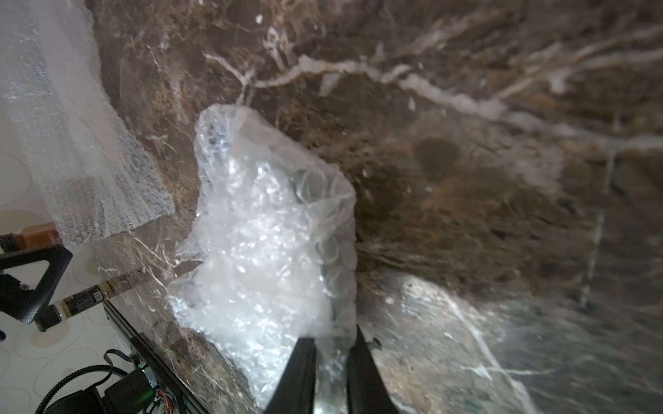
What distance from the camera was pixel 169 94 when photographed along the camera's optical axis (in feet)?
0.626

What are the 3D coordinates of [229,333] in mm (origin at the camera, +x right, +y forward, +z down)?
(-49, 113, 58)

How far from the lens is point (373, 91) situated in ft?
0.329

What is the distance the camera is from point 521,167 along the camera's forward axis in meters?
0.079

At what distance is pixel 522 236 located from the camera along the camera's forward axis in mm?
83

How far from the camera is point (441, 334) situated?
10.9cm

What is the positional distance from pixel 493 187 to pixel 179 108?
219 millimetres

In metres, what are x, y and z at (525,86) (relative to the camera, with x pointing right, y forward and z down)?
(0.062, 0.074, -0.035)

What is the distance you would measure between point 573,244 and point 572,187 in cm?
1.8

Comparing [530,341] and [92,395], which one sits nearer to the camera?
[530,341]

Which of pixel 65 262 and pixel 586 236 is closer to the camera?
pixel 586 236

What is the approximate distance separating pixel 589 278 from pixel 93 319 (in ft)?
2.928

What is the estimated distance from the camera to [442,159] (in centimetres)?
9.2

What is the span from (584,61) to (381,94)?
0.061 m

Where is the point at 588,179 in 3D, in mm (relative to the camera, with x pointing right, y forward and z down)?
(80, 71, -7)

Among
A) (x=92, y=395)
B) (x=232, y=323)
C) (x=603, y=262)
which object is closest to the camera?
(x=603, y=262)

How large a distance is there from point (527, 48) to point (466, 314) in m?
0.094

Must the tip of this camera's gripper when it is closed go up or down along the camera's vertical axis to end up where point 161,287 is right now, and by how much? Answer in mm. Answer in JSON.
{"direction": "down", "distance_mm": 54}

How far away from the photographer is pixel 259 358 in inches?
4.13

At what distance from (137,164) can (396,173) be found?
11.13 inches

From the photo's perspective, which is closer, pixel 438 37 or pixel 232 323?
pixel 438 37

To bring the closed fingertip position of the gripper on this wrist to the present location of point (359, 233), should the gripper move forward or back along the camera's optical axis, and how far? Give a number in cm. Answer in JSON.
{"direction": "forward", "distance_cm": 2.6}

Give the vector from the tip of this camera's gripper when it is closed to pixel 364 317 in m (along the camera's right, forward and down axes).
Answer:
(0.019, 0.037, 0.009)

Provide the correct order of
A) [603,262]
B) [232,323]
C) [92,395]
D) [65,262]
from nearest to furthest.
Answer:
[603,262], [232,323], [65,262], [92,395]

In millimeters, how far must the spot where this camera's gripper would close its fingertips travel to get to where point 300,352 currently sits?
22

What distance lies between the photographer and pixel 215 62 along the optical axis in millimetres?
151

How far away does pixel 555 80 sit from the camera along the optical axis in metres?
0.070
